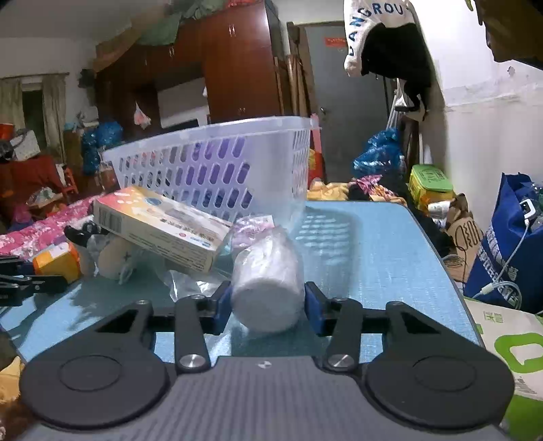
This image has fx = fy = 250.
The distance between the lens and the spot at pixel (429, 123) is 1.08 m.
The range from the camera to the basket @ (218, 163) is 0.25 m.
The range from the camera to the wrapped roll @ (268, 282) is 0.12 m.
The distance from the camera to the spot at pixel (183, 93) is 2.86 m.
From where the picture was taken, the spot at pixel (80, 147) is about 2.61 m away.
The depth of the spot at pixel (354, 86) is 2.21 m.
Between the spot at pixel (190, 54) and the spot at pixel (126, 89), the greater distance from the camera belongs to the spot at pixel (126, 89).
From the lens, the spot at pixel (97, 148) is about 2.58 m away.
